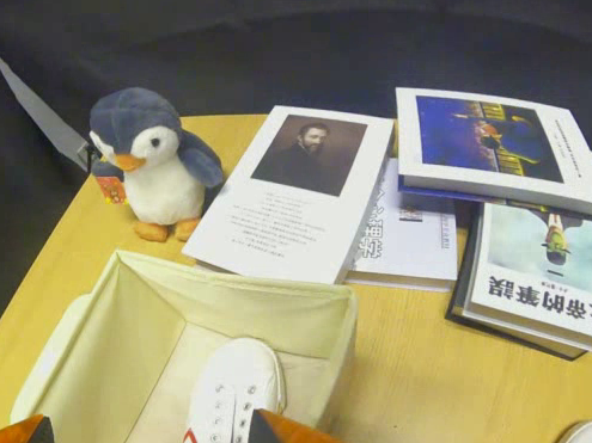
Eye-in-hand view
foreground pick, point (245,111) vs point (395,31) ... Point (395,31).
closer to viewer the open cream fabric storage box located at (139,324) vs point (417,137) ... The open cream fabric storage box located at (139,324).
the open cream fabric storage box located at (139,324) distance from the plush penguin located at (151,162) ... 21.0 centimetres.
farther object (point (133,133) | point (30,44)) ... Point (30,44).
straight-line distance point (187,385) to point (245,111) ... 61.0 centimetres.
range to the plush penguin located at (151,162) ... 42.1 centimetres.
